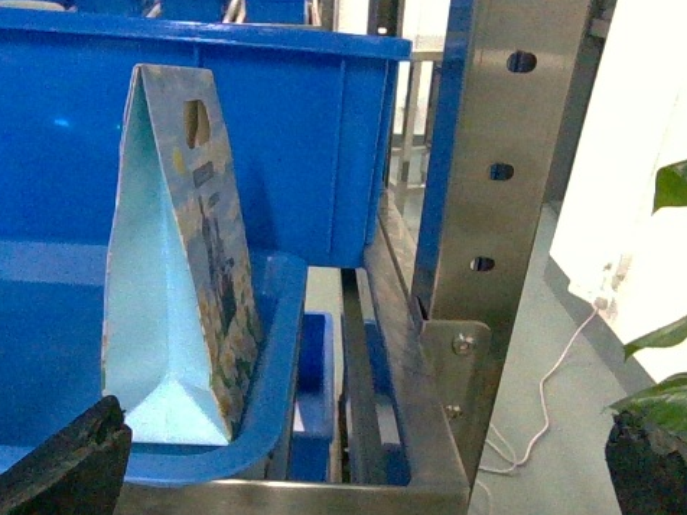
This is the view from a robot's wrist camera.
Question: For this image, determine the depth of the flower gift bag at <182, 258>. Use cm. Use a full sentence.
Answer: The range from the camera to the flower gift bag at <182, 258> is 25.5 centimetres.

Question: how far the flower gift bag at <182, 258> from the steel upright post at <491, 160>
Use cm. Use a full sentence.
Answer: The actual distance between the flower gift bag at <182, 258> and the steel upright post at <491, 160> is close to 16.1 centimetres.

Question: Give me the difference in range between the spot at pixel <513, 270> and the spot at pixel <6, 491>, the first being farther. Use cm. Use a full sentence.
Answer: Measured from the camera, the spot at pixel <513, 270> sits behind the spot at pixel <6, 491> by 25.9 centimetres.

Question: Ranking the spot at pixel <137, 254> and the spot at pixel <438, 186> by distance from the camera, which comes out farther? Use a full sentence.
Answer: Between the spot at pixel <137, 254> and the spot at pixel <438, 186>, the one lying at greater depth is the spot at pixel <438, 186>.

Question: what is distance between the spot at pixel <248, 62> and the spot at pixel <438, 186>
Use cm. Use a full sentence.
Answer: Measured point to point, the spot at pixel <248, 62> and the spot at pixel <438, 186> are 17.8 centimetres apart.

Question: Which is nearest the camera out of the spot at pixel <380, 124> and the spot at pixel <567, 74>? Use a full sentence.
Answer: Checking the spot at pixel <380, 124> against the spot at pixel <567, 74>, the one with less depth is the spot at pixel <567, 74>.

